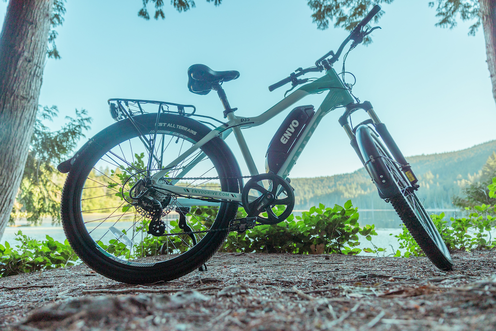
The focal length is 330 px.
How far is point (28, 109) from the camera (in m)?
1.694
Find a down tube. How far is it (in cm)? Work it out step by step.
Position in the image: (311, 129)
Edge pixels: (278, 175), (341, 91)
Apparent span = √((341 − 278)² + (175 − 91)²) = 105 px
Real span ≈ 42.6 cm
Depth = focal length × real span ÷ apparent span = 330 × 42.6 ÷ 105 = 133.9 cm
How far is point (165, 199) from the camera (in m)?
1.207
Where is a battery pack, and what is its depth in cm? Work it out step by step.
Position in the image: (286, 137)
Edge pixels: (266, 171), (309, 104)
Apparent span = √((309 − 266)² + (171 − 104)²) = 80 px
Real span ≈ 32.4 cm
Depth = focal length × real span ÷ apparent span = 330 × 32.4 ÷ 80 = 133.7 cm
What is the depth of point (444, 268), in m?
1.149
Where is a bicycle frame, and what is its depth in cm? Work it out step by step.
Position in the image: (242, 121)
Edge pixels: (161, 188), (346, 89)
Apparent span = √((346 − 161)² + (188 − 89)²) = 210 px
Real span ≈ 85.1 cm
Depth = focal length × real span ÷ apparent span = 330 × 85.1 ÷ 210 = 133.7 cm
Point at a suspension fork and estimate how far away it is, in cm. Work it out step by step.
Position in the image: (382, 135)
Edge pixels: (346, 106), (418, 180)
Apparent span = √((418 − 346)² + (180 − 106)²) = 103 px
Real span ≈ 40.8 cm
Depth = focal length × real span ÷ apparent span = 330 × 40.8 ÷ 103 = 130.7 cm
